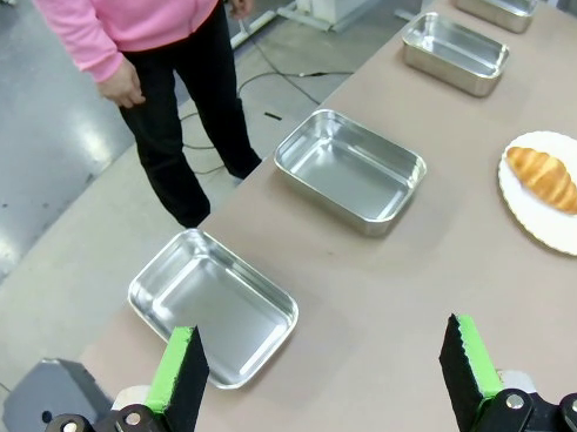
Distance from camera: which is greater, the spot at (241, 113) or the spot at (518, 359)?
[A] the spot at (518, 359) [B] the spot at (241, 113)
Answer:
[B] the spot at (241, 113)
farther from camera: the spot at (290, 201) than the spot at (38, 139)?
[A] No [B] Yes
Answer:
[A] No
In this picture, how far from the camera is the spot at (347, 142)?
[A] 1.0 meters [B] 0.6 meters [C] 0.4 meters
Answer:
[B] 0.6 meters
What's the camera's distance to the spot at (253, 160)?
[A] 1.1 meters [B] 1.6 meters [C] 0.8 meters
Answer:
[B] 1.6 meters
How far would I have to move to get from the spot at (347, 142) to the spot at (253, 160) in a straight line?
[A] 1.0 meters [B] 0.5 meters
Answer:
[A] 1.0 meters
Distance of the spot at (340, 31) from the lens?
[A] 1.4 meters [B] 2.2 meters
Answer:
[B] 2.2 meters
